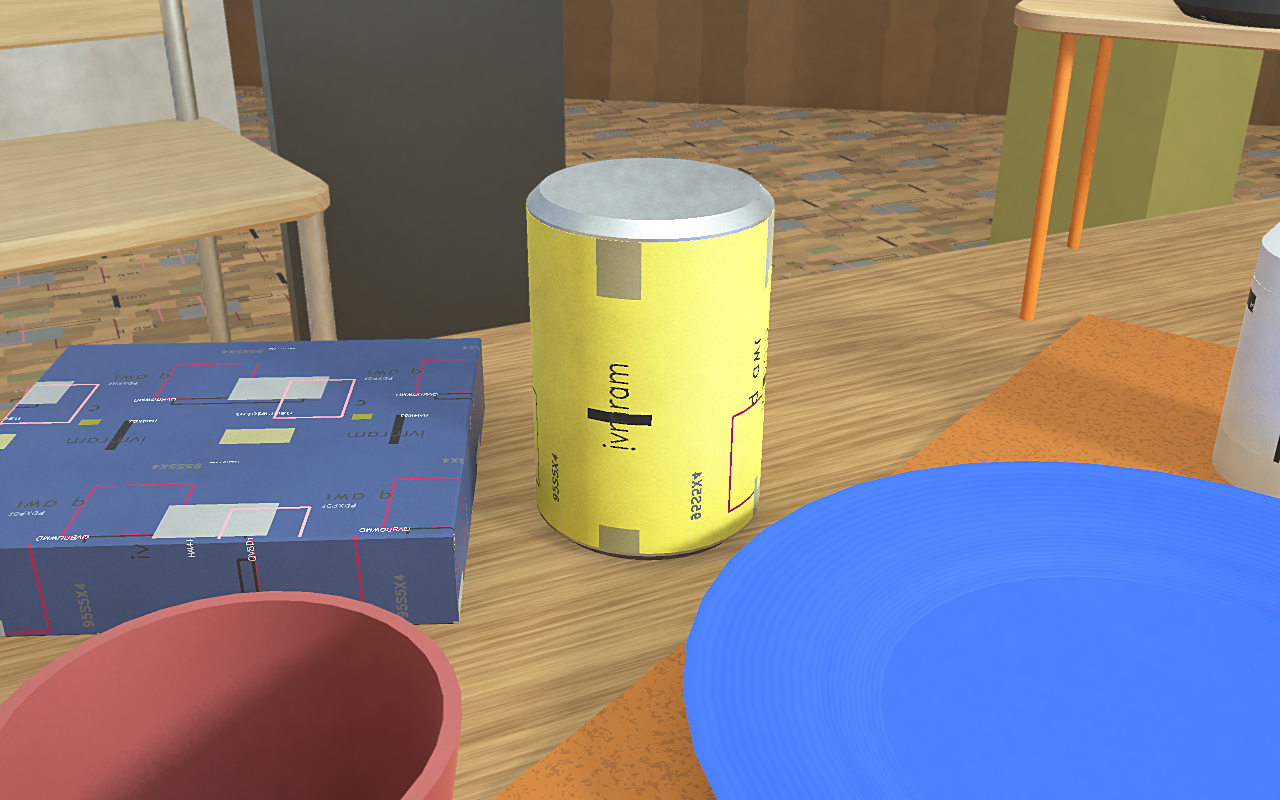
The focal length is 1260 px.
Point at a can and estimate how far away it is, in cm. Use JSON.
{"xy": [649, 352], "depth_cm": 35.6}
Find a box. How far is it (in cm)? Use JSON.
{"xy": [239, 478], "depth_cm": 37.5}
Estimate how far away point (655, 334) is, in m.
0.354
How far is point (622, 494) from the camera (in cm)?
37.7
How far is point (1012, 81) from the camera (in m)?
2.288
